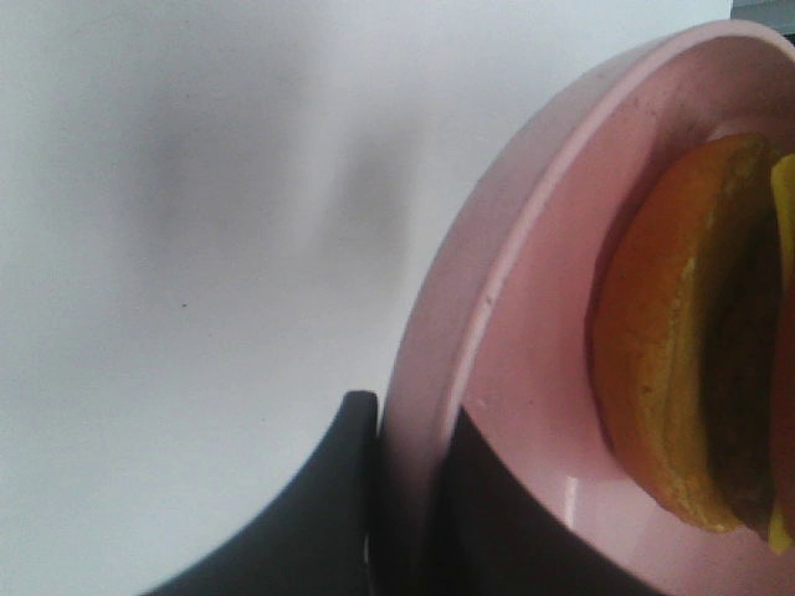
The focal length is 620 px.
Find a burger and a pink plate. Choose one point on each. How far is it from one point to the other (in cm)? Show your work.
Burger: at (693, 328), depth ≈ 14.2 cm
Pink plate: at (492, 347), depth ≈ 13.4 cm
Difference across the image ≈ 4.7 cm
Depth difference = 14.2 − 13.4 = 0.8 cm
Total distance = √(difference across the image² + depth difference²) = √(4.7² + 0.8²) = 4.8 cm
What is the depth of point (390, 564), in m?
0.09
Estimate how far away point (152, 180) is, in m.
0.19
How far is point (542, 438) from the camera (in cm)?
14.9
